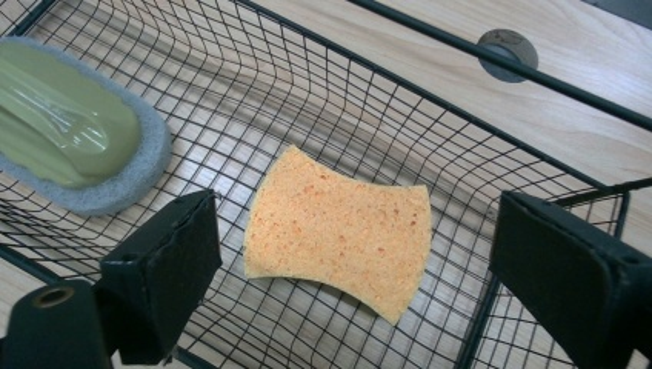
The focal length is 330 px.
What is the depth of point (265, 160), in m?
0.22
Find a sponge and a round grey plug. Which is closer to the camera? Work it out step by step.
Sponge: at (343, 231), depth ≈ 18.2 cm
Round grey plug: at (506, 46), depth ≈ 26.5 cm
Compare the depths: 18.2 < 26.5
Closer to the camera: sponge
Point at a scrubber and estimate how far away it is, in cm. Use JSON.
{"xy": [68, 129], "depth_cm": 16.9}
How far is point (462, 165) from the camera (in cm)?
22.9
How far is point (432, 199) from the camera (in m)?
0.22
